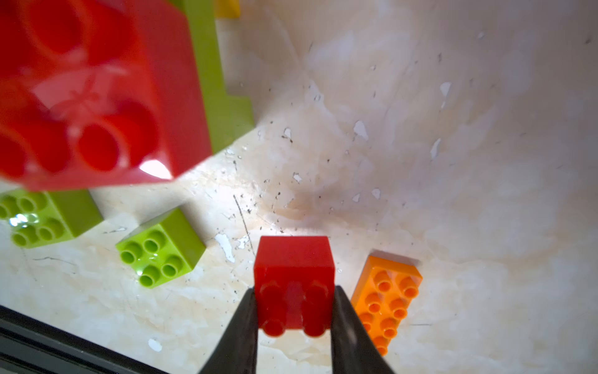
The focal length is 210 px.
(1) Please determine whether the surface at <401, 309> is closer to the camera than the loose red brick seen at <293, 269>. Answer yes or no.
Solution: No
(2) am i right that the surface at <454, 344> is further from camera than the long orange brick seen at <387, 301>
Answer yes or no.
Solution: Yes
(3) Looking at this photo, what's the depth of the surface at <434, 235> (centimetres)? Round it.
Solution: 13
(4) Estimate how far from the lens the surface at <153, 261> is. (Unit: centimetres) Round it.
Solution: 12
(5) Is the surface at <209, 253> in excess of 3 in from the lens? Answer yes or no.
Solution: Yes
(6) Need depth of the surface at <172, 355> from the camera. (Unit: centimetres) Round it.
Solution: 17
